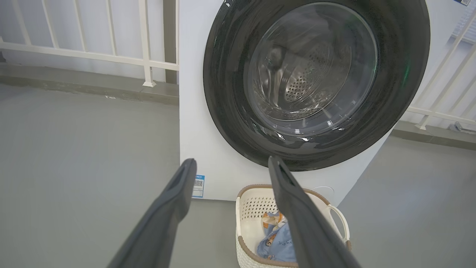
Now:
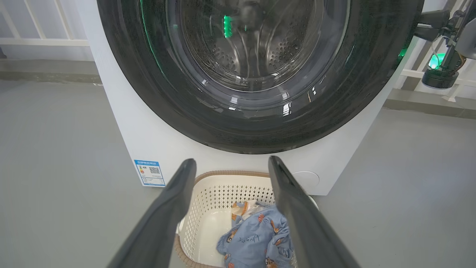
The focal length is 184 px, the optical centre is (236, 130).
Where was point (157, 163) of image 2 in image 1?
[203, 177]
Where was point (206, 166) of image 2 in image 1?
[245, 181]
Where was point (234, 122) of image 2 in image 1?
[283, 145]
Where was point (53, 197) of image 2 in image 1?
[92, 208]
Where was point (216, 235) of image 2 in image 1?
[253, 241]
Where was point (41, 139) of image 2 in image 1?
[64, 150]
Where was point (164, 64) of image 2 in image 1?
[239, 98]
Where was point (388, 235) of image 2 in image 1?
[387, 239]
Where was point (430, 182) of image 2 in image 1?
[412, 197]
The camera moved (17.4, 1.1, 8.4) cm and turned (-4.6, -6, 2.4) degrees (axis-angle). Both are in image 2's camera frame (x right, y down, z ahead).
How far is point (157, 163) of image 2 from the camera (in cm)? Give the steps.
In image 1: (203, 177)
Lens distortion: small
Without the rotation = (203, 177) rotated by (4.6, 6, -2.4) degrees = (225, 162)
Disparity in x = 225 − 157 = 68 px
Pixels from centre = 225 − 236 = -11 px
Depth = (focal length × move right − pixels from centre × move ahead) / disparity = (184 × 17.4 − (-11) × 8.4) / 68 = (3201.6 − (-92.4)) / 68 = 3294 / 68 = 48.4 cm
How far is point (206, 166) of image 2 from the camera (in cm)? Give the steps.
In image 1: (245, 181)
Lens distortion: small
Without the rotation = (245, 181) rotated by (4.6, 6, -2.4) degrees = (266, 165)
Disparity in x = 266 − 206 = 60 px
Pixels from centre = 266 − 236 = 30 px
Depth = (focal length × move right − pixels from centre × move ahead) / disparity = (184 × 17.4 − 30 × 8.4) / 60 = (3201.6 − 252) / 60 = 2949.6 / 60 = 49.2 cm
